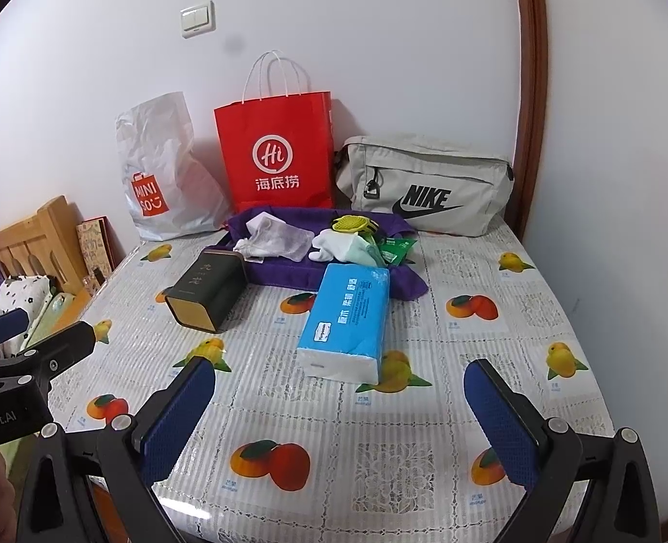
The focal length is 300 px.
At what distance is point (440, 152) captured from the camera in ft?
1.732

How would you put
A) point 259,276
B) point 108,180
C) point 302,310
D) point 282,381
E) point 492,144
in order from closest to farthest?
point 282,381 < point 302,310 < point 259,276 < point 492,144 < point 108,180

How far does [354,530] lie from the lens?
19.3 centimetres

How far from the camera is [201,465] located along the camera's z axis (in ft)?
0.809

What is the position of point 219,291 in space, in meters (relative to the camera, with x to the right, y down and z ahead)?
(-0.163, 0.028, 0.403)

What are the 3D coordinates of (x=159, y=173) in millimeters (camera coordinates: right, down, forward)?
(-357, -201, 509)

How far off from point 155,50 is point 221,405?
0.826m

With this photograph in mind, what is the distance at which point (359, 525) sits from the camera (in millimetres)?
197

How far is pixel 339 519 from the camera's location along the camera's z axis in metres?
0.204

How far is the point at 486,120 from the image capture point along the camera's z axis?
608 mm

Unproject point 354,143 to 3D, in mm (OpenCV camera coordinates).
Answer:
(41, -257, 558)

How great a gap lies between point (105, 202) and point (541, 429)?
111.8cm

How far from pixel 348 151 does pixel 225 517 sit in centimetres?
62.6

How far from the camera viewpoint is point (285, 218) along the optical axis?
0.638 meters

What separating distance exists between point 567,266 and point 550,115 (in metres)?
0.369

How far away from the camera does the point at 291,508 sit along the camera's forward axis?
21.4cm

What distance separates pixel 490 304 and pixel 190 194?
607 mm

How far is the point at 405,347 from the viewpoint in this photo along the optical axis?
0.367 meters

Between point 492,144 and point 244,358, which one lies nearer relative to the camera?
point 244,358

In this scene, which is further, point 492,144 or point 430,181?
point 492,144

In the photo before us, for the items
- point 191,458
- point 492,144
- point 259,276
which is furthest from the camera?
point 492,144

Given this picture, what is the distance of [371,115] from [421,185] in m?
0.231

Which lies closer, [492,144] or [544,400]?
[544,400]
